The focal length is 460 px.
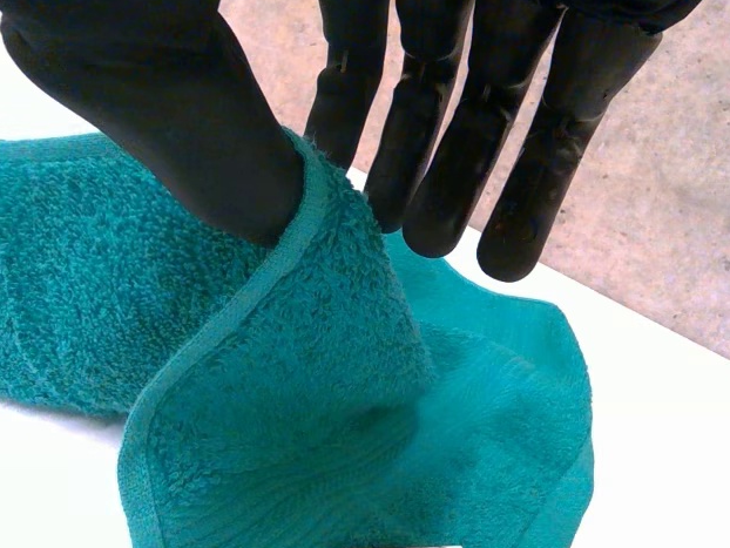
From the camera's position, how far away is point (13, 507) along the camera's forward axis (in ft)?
0.531

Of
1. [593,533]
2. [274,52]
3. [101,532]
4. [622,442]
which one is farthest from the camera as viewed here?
[274,52]

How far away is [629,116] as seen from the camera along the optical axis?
0.563 metres

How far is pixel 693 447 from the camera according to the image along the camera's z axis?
35.3 centimetres

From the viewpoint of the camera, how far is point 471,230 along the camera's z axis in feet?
2.197

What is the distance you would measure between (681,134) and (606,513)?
18.92 inches

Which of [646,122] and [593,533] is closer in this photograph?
[593,533]

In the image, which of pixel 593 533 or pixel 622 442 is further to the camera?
pixel 622 442

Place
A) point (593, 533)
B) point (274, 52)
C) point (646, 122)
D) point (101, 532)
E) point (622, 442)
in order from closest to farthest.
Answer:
point (101, 532)
point (593, 533)
point (622, 442)
point (646, 122)
point (274, 52)

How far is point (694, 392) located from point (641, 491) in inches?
8.88

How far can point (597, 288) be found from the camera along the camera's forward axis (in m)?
0.629

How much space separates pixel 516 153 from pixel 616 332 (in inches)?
10.64

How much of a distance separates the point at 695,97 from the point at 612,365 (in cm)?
34.1

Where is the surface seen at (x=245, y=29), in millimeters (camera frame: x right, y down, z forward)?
(-207, -424, 791)

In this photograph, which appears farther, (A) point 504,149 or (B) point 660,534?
(A) point 504,149

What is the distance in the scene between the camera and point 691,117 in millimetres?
535

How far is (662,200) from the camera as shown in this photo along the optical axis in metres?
0.569

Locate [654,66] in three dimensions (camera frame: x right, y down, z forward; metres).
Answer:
(0.342, -0.246, 0.538)

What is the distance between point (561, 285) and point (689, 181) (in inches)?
7.57

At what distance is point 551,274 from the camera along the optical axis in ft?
2.045

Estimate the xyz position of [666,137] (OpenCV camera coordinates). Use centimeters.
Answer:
(36.3, -16.4, 55.1)

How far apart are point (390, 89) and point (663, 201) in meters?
0.403

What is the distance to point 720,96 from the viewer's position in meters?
0.518
